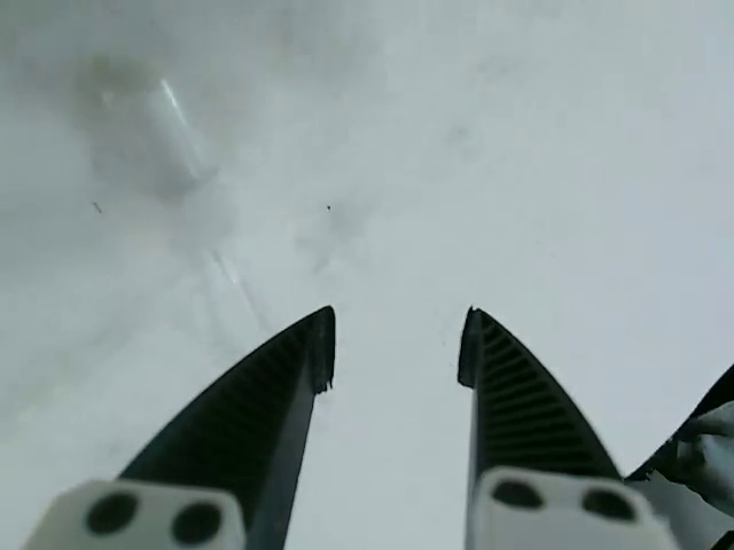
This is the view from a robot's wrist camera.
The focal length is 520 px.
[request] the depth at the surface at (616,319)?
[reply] 31.8 cm
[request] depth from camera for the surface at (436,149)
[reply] 20.2 cm
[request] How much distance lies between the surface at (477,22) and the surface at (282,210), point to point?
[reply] 10.1 cm
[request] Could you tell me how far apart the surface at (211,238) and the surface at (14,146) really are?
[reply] 5.9 cm
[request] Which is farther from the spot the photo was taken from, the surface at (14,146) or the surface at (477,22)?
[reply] The surface at (477,22)
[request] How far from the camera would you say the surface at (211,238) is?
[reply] 17.5 cm
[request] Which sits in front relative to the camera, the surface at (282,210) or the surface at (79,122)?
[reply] The surface at (79,122)
